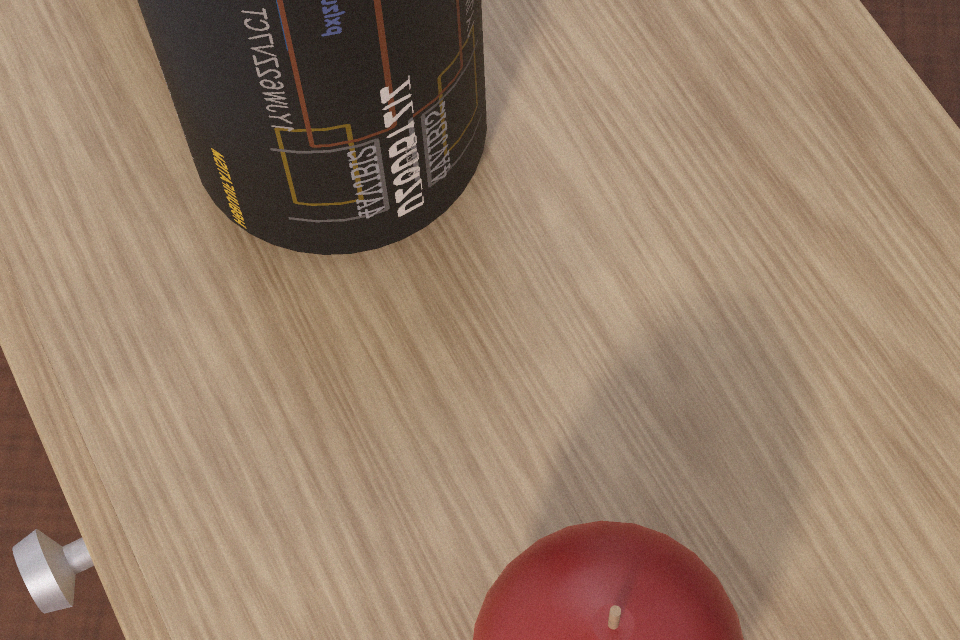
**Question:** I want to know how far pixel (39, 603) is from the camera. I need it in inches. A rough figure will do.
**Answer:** It's 20 inches away.

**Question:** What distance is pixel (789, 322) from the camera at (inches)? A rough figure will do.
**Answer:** 18 inches from the camera.

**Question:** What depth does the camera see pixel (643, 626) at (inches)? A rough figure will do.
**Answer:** It's roughly 14 inches from the lens.

